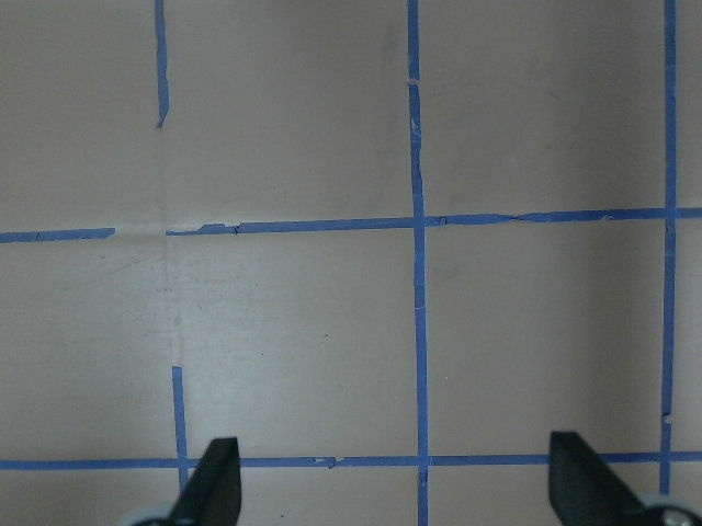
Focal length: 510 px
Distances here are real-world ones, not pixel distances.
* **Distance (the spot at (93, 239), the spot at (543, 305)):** 449 mm
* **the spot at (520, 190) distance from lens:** 486 mm
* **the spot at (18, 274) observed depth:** 518 mm
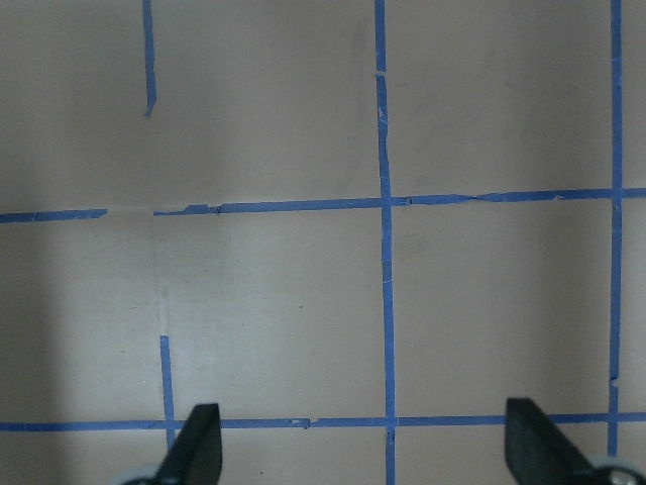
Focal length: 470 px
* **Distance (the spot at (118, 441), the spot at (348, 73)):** 479 mm
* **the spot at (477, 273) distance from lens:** 496 mm
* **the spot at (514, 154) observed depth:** 483 mm
